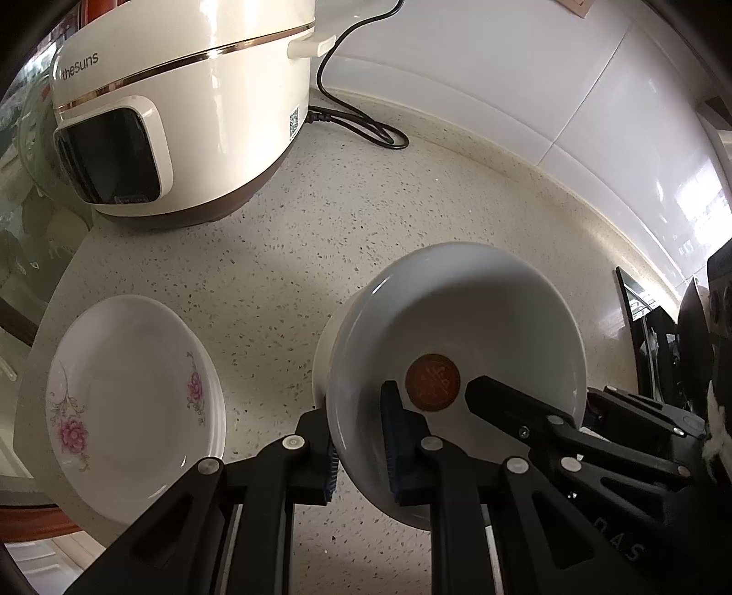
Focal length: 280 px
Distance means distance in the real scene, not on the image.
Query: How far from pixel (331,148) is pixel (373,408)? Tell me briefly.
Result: It comes to 291 mm.
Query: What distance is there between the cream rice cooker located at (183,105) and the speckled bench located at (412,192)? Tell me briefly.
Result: It's about 234 mm.
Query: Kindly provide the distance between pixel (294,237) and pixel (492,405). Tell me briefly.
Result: Around 192 mm.
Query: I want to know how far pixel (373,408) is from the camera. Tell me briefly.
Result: Roughly 108 mm.
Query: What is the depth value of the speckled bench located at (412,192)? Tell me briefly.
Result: I'd estimate 281 mm.
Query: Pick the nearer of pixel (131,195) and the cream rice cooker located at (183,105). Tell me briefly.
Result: The cream rice cooker located at (183,105), I think.
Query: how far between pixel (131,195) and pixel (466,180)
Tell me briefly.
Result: About 354 mm.
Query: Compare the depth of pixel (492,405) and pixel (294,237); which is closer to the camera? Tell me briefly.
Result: Pixel (492,405) is nearer the lens.
